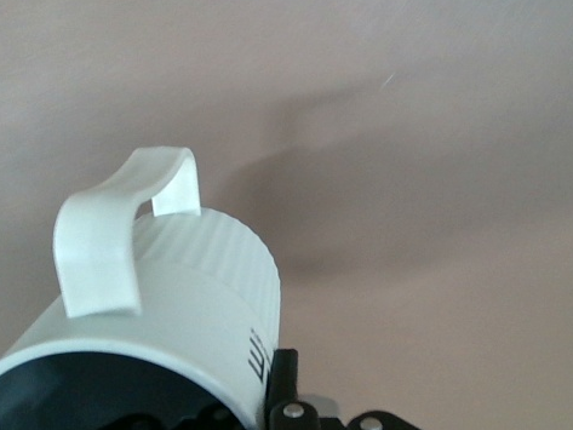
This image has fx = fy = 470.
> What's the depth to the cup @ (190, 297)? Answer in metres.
About 0.130 metres.
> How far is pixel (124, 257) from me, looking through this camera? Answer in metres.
It's 0.113 metres away.
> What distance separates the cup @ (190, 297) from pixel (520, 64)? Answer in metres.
I get 0.206 metres.
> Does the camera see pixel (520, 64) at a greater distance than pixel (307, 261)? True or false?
false
